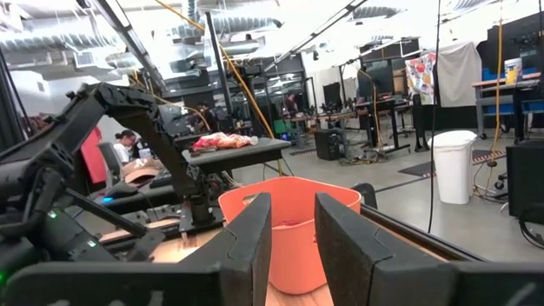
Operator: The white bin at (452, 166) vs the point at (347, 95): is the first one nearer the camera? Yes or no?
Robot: yes
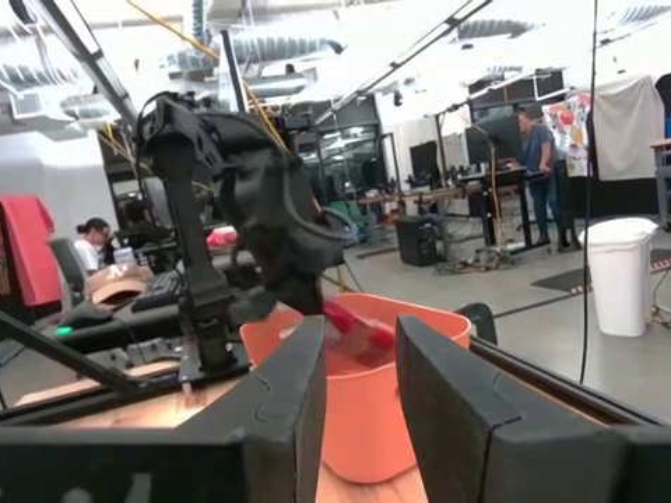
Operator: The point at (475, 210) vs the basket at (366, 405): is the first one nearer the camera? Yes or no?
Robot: no
